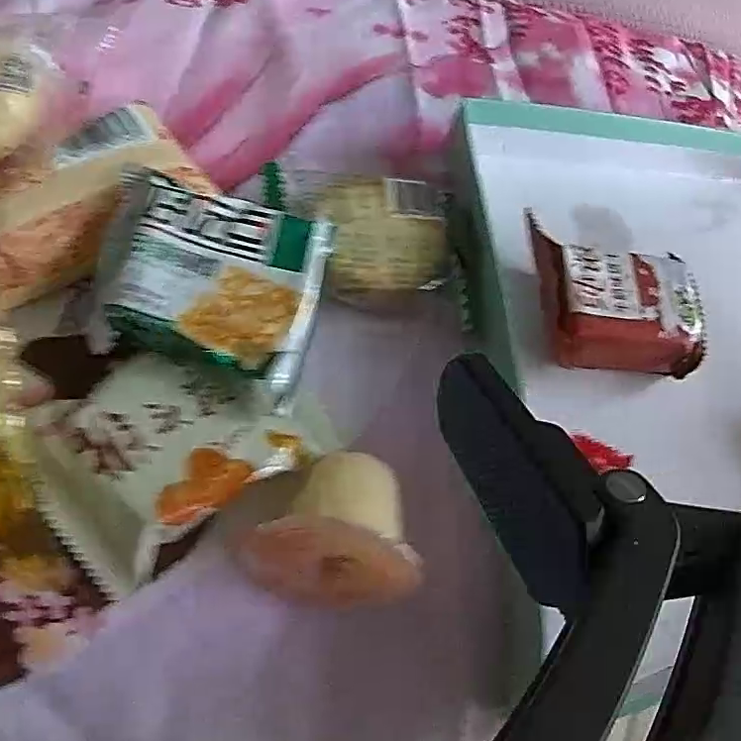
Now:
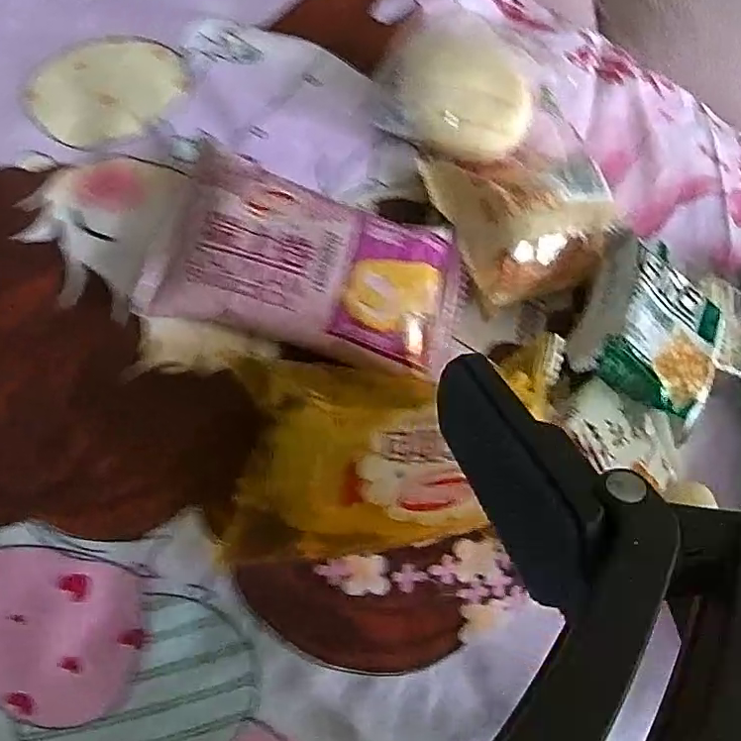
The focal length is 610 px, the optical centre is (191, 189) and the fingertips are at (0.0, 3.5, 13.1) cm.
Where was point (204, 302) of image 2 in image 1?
out of view
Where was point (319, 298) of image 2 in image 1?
out of view
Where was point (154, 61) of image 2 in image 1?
out of view
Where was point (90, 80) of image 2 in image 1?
out of view
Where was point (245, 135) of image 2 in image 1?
out of view
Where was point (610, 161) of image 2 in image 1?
[215, 92]
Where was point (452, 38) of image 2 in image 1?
out of view
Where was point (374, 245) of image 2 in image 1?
out of view
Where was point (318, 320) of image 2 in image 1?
out of view
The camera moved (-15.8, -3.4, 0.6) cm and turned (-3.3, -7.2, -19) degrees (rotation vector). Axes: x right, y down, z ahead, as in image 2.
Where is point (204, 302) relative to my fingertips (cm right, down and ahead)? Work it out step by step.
In image 1: out of view, so can't triangulate
Estimated depth ≈ 18.3 cm
Right of the camera = (x − centre x) × depth ÷ focal length = (204 − 191) × 18.3 ÷ 610 = 0.4 cm
Down from the camera = (y − centre y) × depth ÷ focal length = (302 − 189) × 18.3 ÷ 610 = 3.4 cm
Offset = (right, down, depth) − fingertips = (0.4, 3.4, 18.3) − (0.0, 3.5, 13.1) = (0.4, -0.1, 5.2) cm
Between the fingers? no
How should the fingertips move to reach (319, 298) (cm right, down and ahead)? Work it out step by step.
In image 1: out of view, so can't triangulate
Estimated depth ≈ 17.8 cm
Right of the camera = (x − centre x) × depth ÷ focal length = (319 − 191) × 17.8 ÷ 610 = 3.7 cm
Down from the camera = (y − centre y) × depth ÷ focal length = (298 − 189) × 17.8 ÷ 610 = 3.2 cm
Offset = (right, down, depth) − fingertips = (3.7, 3.2, 17.8) − (0.0, 3.5, 13.1) = (3.7, -0.3, 4.7) cm
Between the fingers? no
